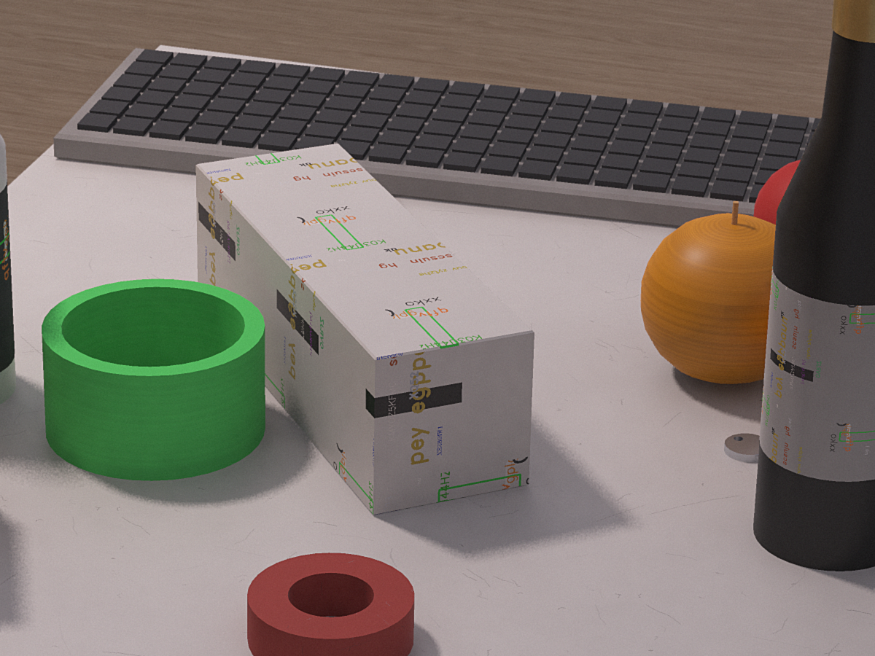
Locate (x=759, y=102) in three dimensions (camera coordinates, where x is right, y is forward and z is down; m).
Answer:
(0.349, 3.330, -0.245)

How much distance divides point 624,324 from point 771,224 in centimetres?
9.7

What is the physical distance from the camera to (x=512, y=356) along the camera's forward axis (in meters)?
1.225

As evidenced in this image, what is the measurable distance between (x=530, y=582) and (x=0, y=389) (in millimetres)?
264

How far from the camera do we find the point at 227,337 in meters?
1.303

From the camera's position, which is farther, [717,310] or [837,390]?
[717,310]

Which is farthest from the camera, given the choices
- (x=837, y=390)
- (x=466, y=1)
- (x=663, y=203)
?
(x=466, y=1)

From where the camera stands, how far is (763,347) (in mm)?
1307

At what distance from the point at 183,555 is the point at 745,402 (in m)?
0.271

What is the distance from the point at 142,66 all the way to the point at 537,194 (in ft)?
0.824

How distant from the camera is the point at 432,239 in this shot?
1302 mm

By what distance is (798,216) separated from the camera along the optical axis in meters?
1.149

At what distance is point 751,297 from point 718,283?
1.5cm

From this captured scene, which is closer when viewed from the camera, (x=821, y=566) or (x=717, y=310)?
(x=821, y=566)

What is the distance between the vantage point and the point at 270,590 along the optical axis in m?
1.140

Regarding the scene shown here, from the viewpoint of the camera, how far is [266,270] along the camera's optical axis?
4.278ft

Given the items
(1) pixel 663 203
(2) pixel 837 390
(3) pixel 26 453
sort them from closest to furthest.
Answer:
(2) pixel 837 390 → (3) pixel 26 453 → (1) pixel 663 203

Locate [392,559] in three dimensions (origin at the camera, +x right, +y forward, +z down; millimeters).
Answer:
(-18, 1200, 91)

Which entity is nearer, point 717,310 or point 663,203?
point 717,310

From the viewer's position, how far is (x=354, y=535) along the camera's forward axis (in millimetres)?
1216

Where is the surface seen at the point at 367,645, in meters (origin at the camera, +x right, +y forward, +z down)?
(-0.025, 1.115, 0.115)

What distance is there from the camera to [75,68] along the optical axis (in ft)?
11.084

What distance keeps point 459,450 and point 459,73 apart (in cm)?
217.9
